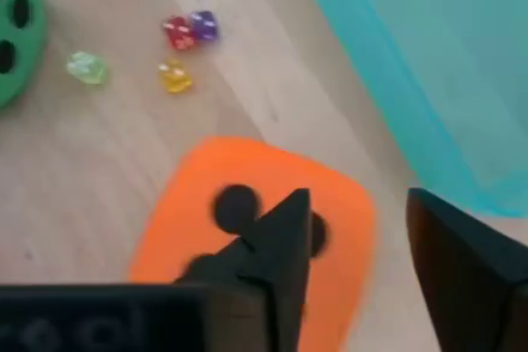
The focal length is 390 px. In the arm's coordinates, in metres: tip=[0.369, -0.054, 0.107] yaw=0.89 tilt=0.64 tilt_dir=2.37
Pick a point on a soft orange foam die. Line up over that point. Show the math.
Soft orange foam die: at (277, 175)
Going straight down, the gripper lands at: (342, 214)
Error right in the picture: about -0.024 m
Error up in the picture: about 0.014 m
Picture right, in the arm's axes = (cos(yaw), sin(yaw)) = (cos(0.89), sin(0.89)) = (0.629, 0.777)
Picture up, in the arm's axes = (-sin(yaw), cos(yaw)) = (-0.777, 0.629)
Move = error right * picture right + error up * picture up = -0.024 * (0.629, 0.777) + 0.014 * (-0.777, 0.629) = (-0.026, -0.010) m
Goal = tip + move = (0.369, -0.054) + (-0.026, -0.010) = (0.343, -0.064) m
Length of the move = sqrt((-0.026)^2 + (-0.010)^2) = 0.028 m
Already lined up (within 0.02 m)? 0.028 >= 0.02, so no
